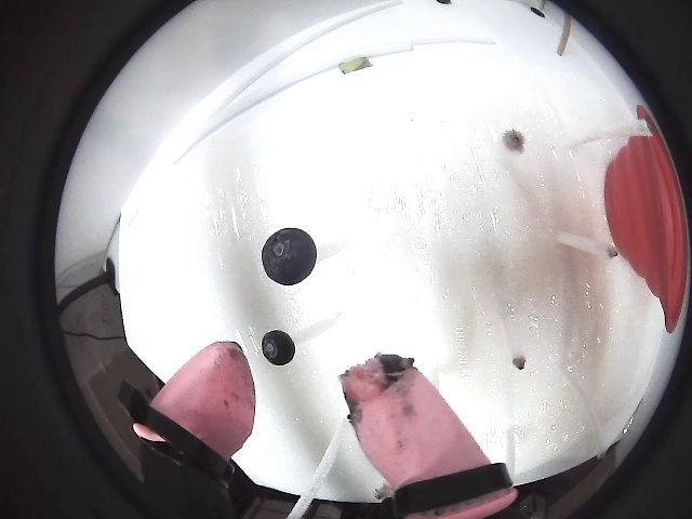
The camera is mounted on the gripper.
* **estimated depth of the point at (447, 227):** 17.6 cm
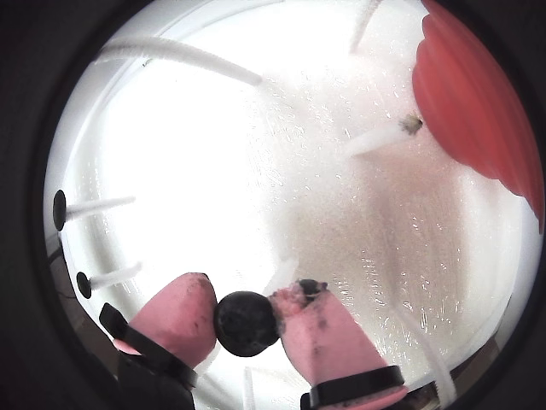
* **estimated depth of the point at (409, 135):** 15.6 cm
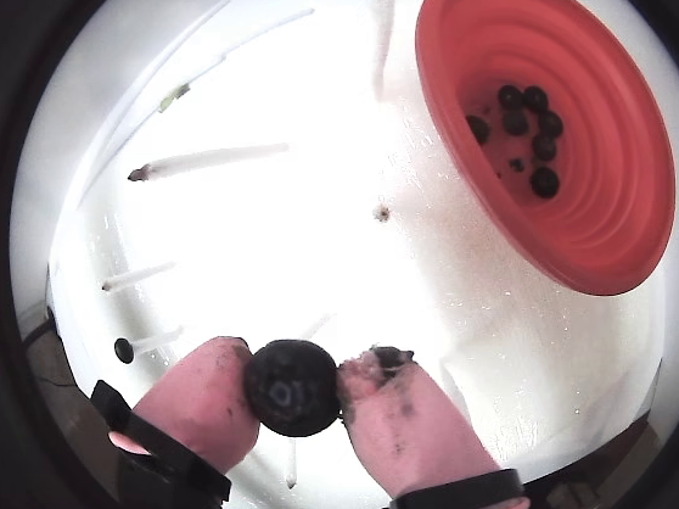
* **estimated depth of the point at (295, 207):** 19.3 cm
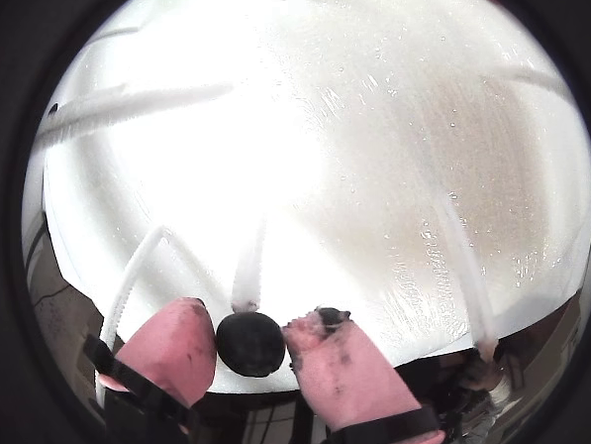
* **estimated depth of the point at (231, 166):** 18.0 cm
